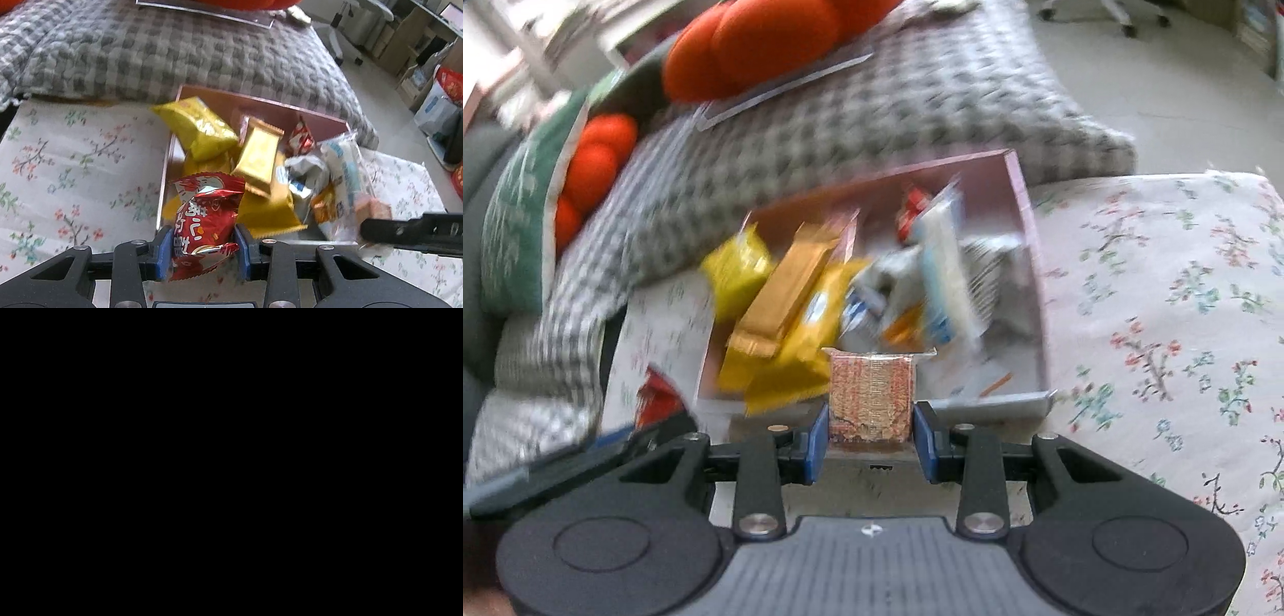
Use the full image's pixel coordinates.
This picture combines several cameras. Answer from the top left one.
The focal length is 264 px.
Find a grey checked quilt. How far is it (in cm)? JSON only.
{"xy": [152, 40], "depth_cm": 32.2}
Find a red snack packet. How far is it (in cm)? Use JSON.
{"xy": [205, 220], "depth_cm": 14.1}
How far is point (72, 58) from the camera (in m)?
0.30
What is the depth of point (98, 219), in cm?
24.0
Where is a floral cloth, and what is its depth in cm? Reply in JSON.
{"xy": [71, 178], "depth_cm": 25.8}
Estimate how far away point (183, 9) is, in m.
0.39
